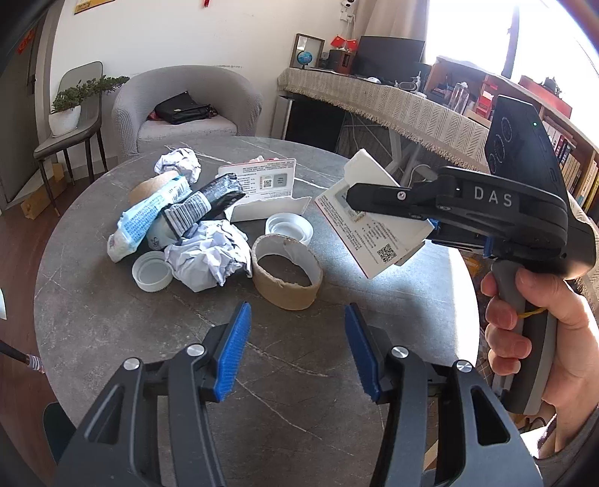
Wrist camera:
**Question:** how far between the surface at <258, 115> and the surface at <485, 211>
Use cm.
**Answer:** 108.9 centimeters

**Question:** What's the distance from my viewpoint to the surface at <278, 214>, in cm?
**Answer:** 20.3 centimeters

**Question:** Depth reading at the surface at <372, 150>, in cm?
**Answer:** 143.7 centimeters

**Question:** Measure the straight-line distance from the surface at <372, 150> to the surface at <207, 88>. Use cm.
**Answer:** 114.3 centimeters

**Question:** Which lies at the greater depth: the surface at <485, 211> or the surface at <207, 88>?
**Answer:** The surface at <207, 88>

**Question:** Which is farther from the spot the photo was taken from, the surface at <258, 115> or the surface at <344, 67>?
**Answer:** The surface at <344, 67>

**Question:** Report the point-to-point distance between the surface at <265, 436> and the surface at <278, 214>. Use cm.
**Answer:** 17.1 centimeters

**Question:** what is distance of the surface at <265, 436> to the camera
Use cm.
**Answer:** 8.7 centimeters

